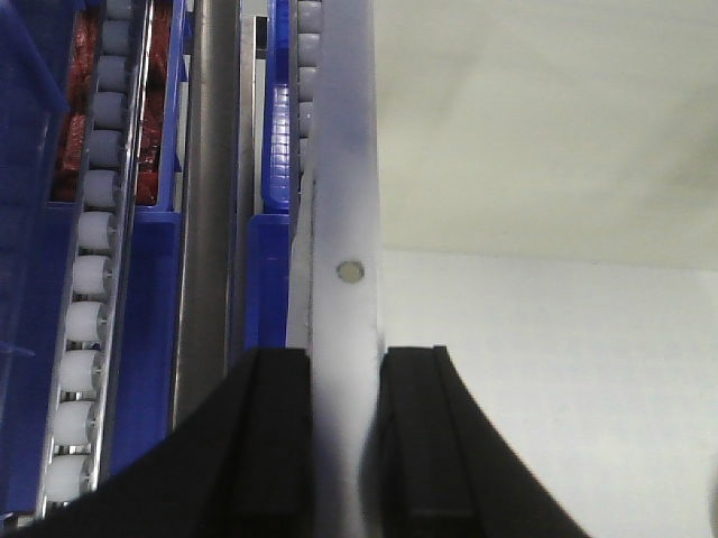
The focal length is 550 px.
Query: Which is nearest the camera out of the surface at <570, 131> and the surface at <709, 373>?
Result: The surface at <570, 131>
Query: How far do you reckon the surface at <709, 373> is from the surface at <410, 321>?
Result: 199 millimetres
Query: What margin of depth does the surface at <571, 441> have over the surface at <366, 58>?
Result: 204 millimetres
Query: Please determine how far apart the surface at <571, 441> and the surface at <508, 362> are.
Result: 57 millimetres
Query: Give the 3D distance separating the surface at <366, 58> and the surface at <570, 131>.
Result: 172 millimetres
